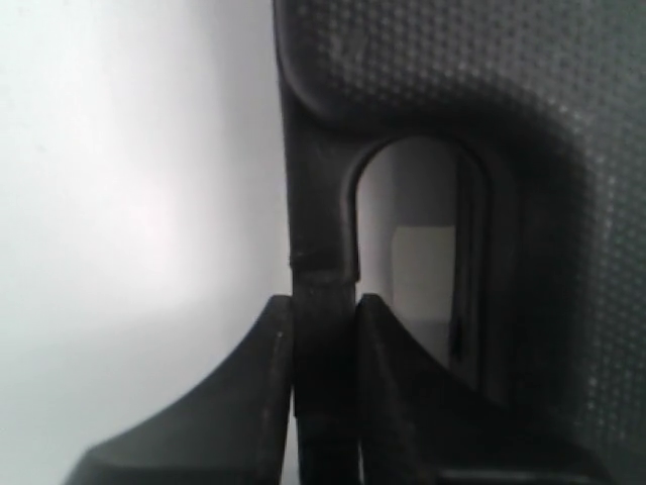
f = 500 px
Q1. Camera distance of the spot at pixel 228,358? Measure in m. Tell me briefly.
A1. Somewhere near 0.085 meters.

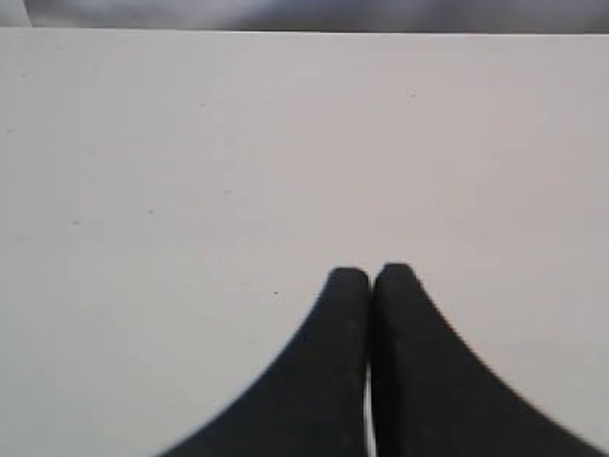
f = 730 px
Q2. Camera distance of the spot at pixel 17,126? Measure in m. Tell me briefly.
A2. Somewhere near 0.548 meters.

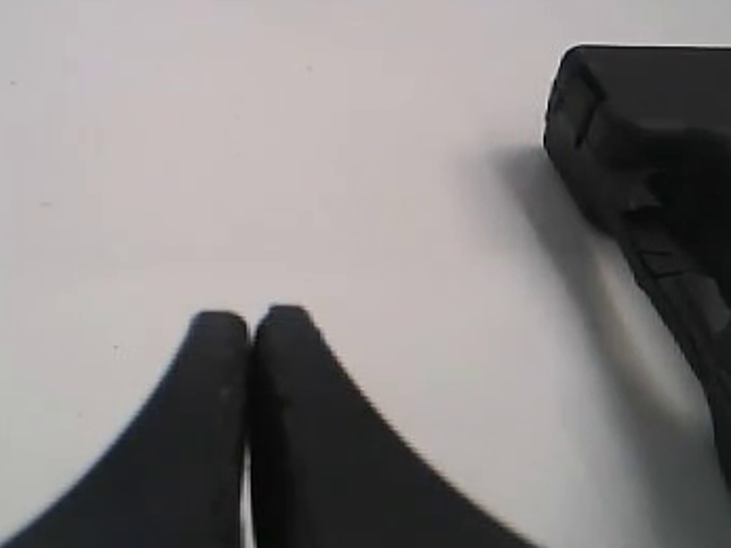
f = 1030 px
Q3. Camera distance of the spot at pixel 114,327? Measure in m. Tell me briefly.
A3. Somewhere near 0.396 meters.

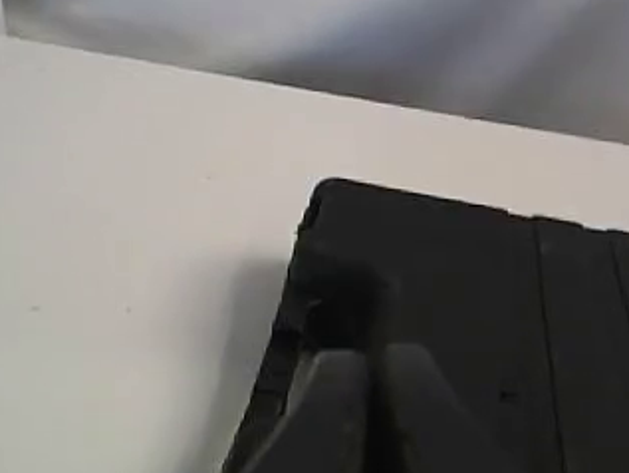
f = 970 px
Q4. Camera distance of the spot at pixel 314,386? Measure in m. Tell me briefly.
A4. Somewhere near 0.105 meters.

